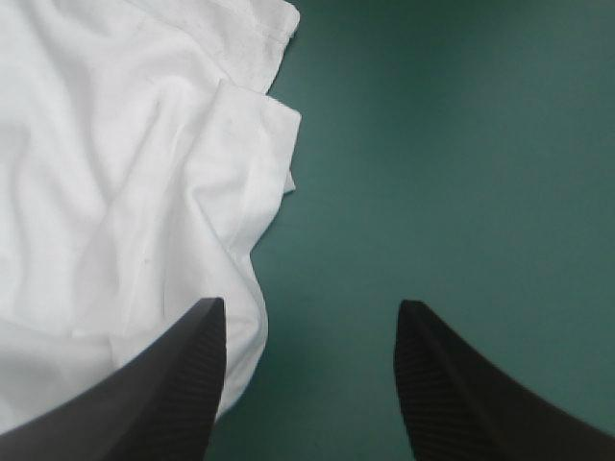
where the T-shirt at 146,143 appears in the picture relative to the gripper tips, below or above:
above
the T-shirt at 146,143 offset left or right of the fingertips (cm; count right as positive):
-9.3
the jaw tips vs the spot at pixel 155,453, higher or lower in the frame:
higher
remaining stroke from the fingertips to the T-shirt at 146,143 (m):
0.162
